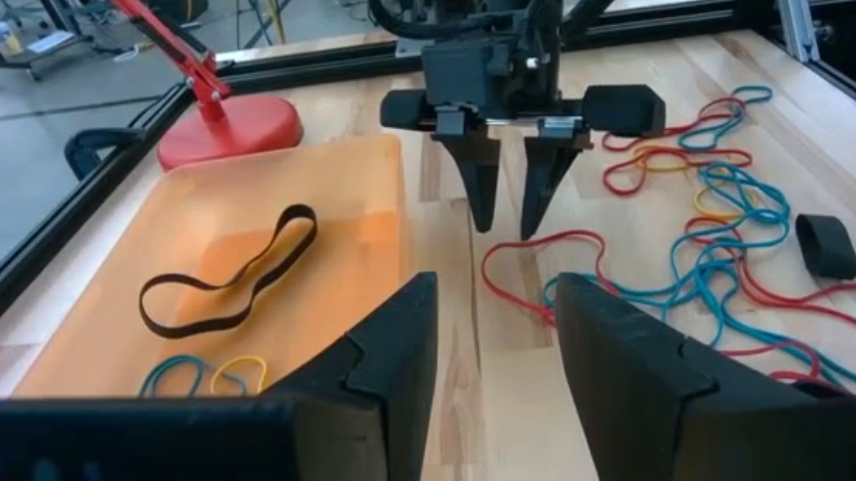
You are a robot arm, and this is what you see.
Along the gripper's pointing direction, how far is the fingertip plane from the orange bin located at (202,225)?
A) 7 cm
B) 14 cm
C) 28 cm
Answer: C)
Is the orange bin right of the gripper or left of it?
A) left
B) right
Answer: A)
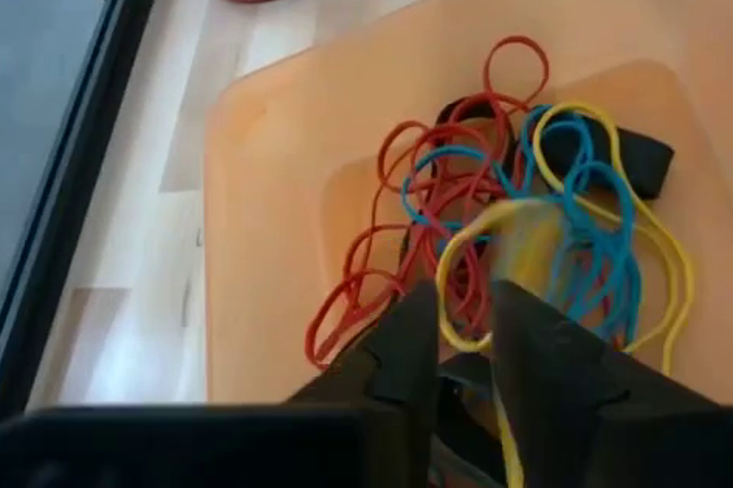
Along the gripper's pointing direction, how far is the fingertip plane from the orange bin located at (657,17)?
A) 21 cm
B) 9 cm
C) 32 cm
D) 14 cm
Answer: D)
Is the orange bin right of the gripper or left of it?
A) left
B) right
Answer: B)
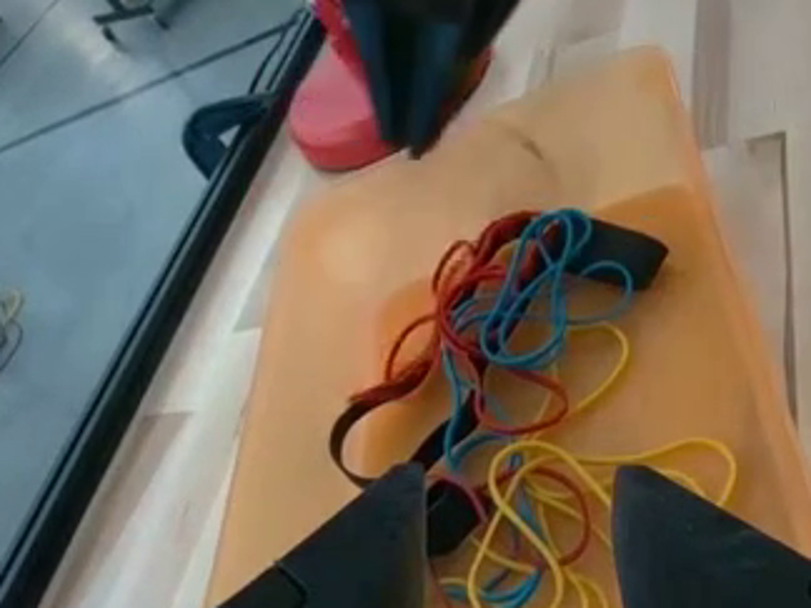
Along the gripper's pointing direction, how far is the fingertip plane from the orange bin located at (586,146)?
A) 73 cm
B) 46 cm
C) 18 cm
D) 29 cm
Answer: D)
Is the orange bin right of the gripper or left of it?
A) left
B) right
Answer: B)
